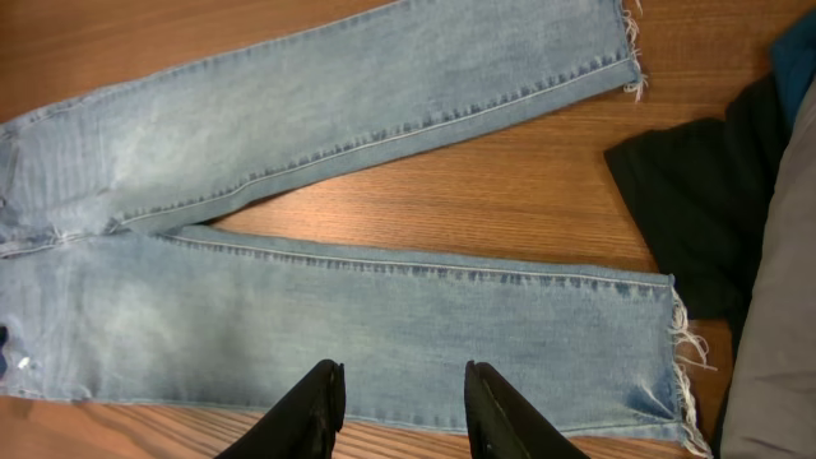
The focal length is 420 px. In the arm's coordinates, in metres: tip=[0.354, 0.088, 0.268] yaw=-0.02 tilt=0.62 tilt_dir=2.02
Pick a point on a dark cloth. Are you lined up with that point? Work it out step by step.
Dark cloth: pixel (794, 46)
Where the gripper would land if lowered vertically: (504, 305)
Offset right in the picture ~ 0.210 m
Offset up in the picture ~ 0.191 m
Picture right, in the arm's axes = (cos(yaw), sin(yaw)) = (cos(-0.02), sin(-0.02)) = (1.000, -0.020)
Picture up, in the arm's axes = (-sin(yaw), cos(yaw)) = (0.020, 1.000)
Move = offset right * picture right + offset up * picture up = 0.210 * (1.000, -0.020) + 0.191 * (0.020, 1.000) = (0.214, 0.187) m
Goal = tip + move = (0.354, 0.088) + (0.214, 0.187) = (0.568, 0.275) m
Length of the move = sqrt(0.214**2 + 0.187**2) = 0.284 m
Lined up (within 0.02 m)? 0.284 >= 0.02, so no
